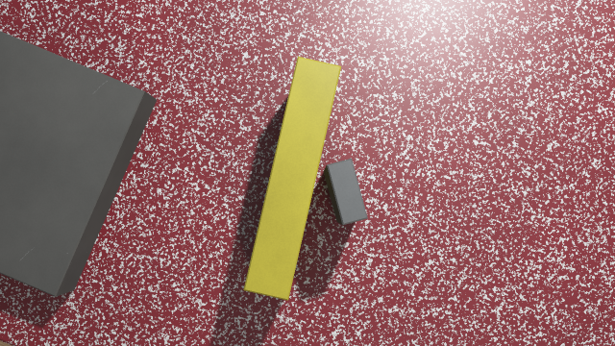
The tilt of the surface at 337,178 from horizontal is 1°.
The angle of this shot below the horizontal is 87°.
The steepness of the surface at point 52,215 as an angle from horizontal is 0°.
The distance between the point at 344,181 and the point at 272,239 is 5.2 centimetres.
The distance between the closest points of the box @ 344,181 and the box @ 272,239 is 0.4 centimetres.
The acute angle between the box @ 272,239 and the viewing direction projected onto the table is 13°.
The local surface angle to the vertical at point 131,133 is 1°.
